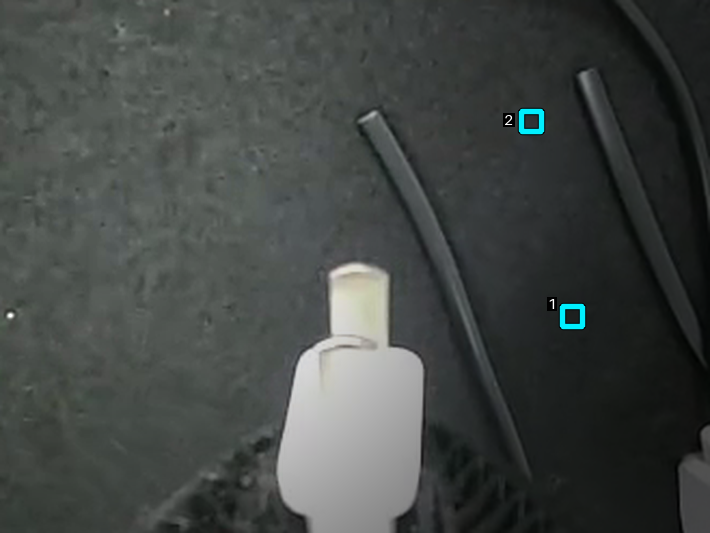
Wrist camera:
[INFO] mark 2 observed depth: 19.4 centimetres
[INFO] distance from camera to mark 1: 20.3 centimetres
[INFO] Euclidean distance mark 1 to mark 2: 4.2 centimetres
